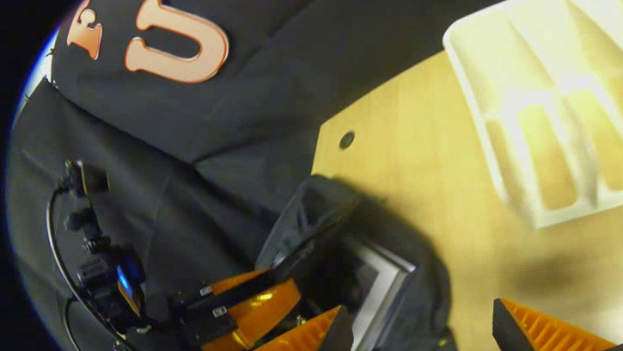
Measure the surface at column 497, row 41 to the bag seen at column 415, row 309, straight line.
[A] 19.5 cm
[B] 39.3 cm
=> B
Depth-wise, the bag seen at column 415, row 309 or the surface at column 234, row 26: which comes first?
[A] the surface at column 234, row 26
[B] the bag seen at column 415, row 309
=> B
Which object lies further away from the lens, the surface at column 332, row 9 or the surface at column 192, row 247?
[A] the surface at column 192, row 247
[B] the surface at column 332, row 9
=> A
